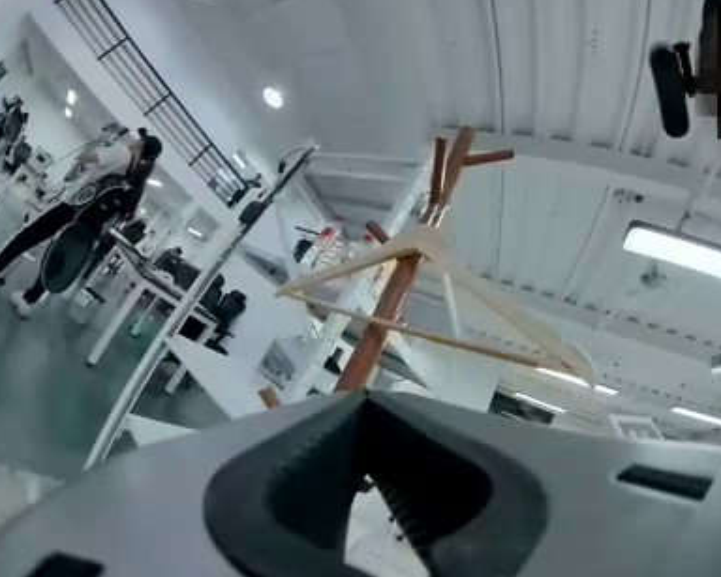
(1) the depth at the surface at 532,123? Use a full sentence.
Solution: From where the picture was taken, the surface at 532,123 is about 132.4 centimeters away.
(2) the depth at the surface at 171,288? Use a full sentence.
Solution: From where the picture was taken, the surface at 171,288 is about 182.6 centimeters away.
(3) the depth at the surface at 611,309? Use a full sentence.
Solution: From where the picture was taken, the surface at 611,309 is about 231.5 centimeters away.
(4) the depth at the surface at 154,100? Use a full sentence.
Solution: From where the picture was taken, the surface at 154,100 is about 360.6 centimeters away.
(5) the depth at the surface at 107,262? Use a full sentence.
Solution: From where the picture was taken, the surface at 107,262 is about 215.2 centimeters away.
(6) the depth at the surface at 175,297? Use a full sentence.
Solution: From where the picture was taken, the surface at 175,297 is about 181.6 centimeters away.
